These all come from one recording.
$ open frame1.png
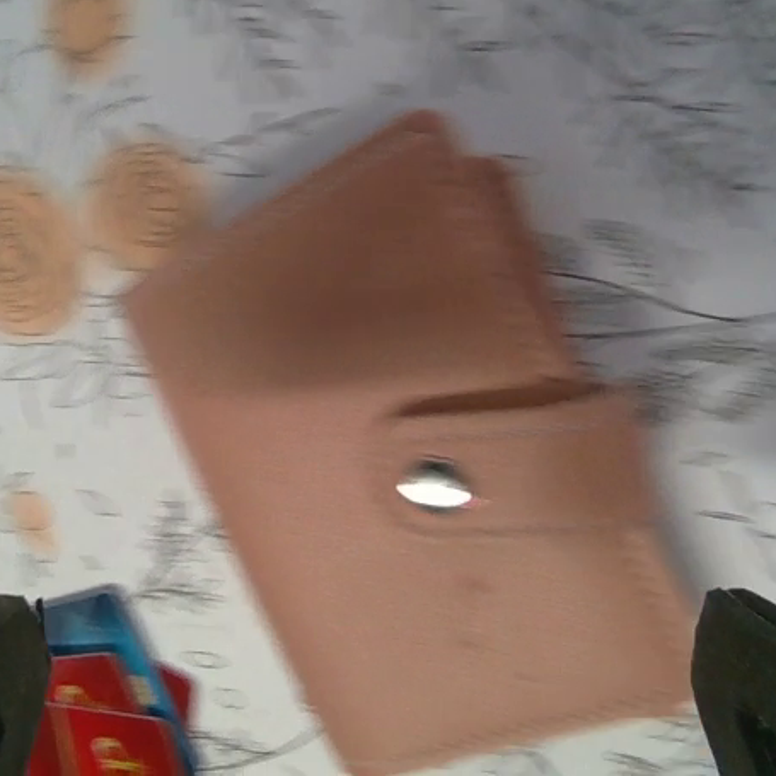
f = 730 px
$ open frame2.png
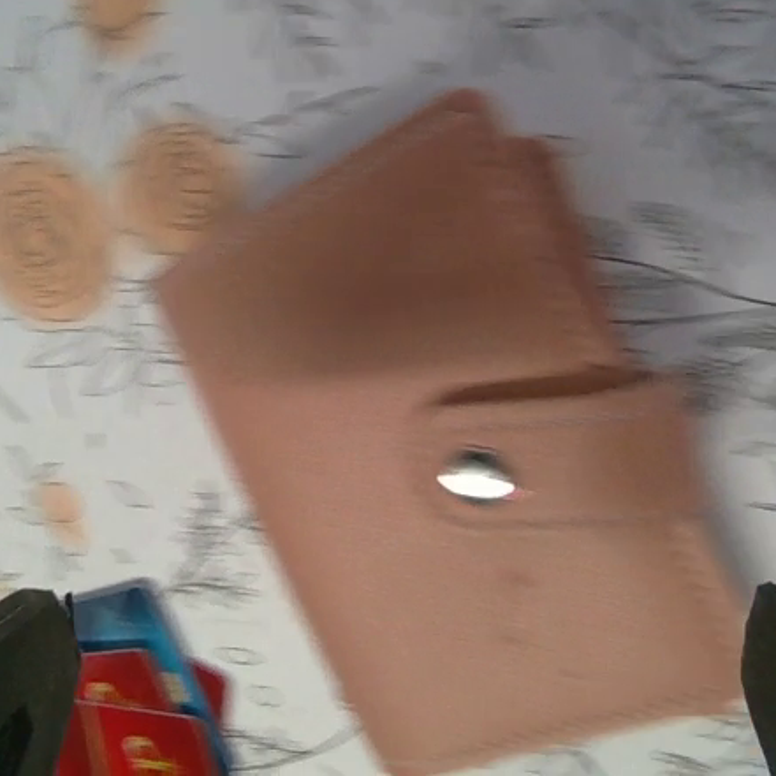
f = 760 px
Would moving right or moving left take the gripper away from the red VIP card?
Right

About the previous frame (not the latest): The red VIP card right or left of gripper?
Left

